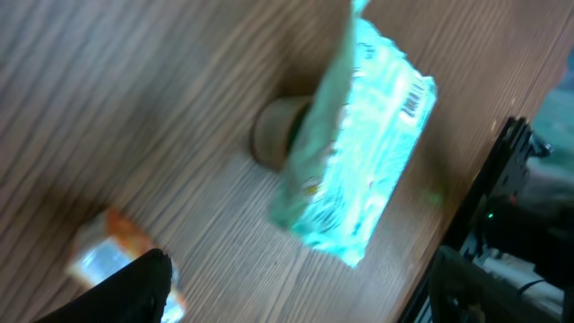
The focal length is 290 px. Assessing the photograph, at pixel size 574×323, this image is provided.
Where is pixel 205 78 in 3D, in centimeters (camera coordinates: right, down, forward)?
(-6.0, -6.1, 21.2)

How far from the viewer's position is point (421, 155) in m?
0.340

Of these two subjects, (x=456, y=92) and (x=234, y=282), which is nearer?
(x=234, y=282)

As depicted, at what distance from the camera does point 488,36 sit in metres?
0.360

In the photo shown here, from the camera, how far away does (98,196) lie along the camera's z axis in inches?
7.62

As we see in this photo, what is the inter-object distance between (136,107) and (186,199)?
7.5 centimetres

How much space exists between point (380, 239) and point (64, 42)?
33.0 centimetres

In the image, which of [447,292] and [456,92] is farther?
[456,92]

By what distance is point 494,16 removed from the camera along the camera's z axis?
14.11 inches

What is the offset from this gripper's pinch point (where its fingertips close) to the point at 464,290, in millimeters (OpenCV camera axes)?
(48, 0, -19)

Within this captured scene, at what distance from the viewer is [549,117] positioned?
472mm

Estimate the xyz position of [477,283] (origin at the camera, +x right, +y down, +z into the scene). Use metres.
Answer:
(0.047, 0.030, 0.071)

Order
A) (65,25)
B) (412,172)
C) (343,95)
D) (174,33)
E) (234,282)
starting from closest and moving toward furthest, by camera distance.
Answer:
(343,95) < (65,25) < (174,33) < (234,282) < (412,172)

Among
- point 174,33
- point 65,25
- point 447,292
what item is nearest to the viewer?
point 447,292

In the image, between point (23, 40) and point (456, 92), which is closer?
point (23, 40)

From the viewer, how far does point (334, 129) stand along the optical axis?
0.142 metres

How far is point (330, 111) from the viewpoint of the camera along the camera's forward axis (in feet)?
0.480

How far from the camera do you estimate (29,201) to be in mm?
177

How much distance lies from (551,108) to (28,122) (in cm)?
65.9

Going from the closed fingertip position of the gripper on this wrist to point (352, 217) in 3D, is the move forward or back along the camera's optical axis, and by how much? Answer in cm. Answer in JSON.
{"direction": "forward", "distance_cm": 6.0}

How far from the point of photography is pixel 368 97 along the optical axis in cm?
14.8

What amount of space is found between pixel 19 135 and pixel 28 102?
2.0cm

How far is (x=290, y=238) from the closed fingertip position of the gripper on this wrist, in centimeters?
18.2

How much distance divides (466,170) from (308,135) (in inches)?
13.08

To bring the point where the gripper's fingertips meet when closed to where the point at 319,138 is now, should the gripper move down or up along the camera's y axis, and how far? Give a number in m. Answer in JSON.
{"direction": "up", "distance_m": 0.046}

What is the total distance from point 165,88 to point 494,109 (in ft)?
1.367

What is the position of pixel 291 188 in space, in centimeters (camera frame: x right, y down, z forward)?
(0.2, 1.3, 14.6)
